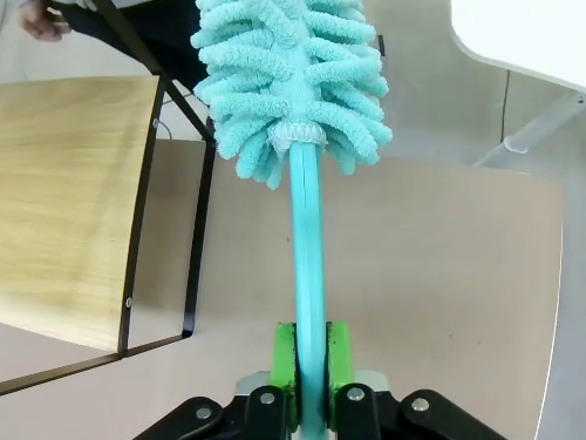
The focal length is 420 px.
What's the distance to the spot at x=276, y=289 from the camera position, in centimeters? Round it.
The depth is 42 cm.
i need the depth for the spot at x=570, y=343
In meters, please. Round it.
It's 1.15 m away.
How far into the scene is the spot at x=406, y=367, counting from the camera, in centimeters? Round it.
Looks like 40 cm.
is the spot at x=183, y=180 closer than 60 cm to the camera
yes
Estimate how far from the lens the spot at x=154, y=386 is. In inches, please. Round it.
16 in, roughly.
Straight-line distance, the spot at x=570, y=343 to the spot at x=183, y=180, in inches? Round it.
It comes to 53 in.
